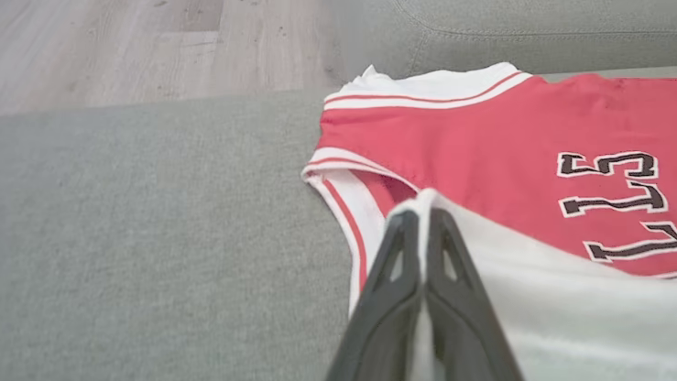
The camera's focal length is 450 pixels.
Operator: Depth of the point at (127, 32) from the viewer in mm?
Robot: approximately 1093 mm
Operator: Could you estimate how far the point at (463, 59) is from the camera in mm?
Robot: approximately 465 mm
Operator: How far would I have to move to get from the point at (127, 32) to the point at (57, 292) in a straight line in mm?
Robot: approximately 1025 mm
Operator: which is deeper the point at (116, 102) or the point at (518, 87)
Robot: the point at (116, 102)
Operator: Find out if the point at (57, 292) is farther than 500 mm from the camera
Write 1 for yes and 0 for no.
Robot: 0
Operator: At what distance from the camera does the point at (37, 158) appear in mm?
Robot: approximately 289 mm
